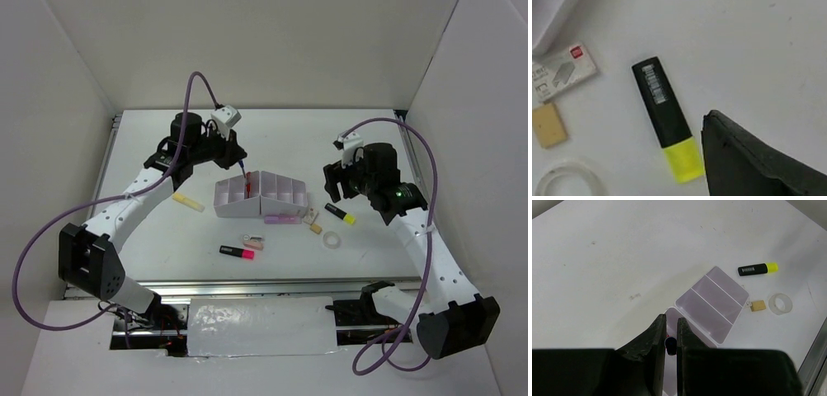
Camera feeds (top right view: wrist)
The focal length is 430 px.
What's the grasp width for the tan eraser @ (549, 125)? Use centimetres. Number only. 2.5
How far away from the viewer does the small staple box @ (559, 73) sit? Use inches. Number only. 13.7
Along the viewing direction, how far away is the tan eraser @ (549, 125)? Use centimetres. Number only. 34.8
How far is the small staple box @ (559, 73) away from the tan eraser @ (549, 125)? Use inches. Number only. 1.7
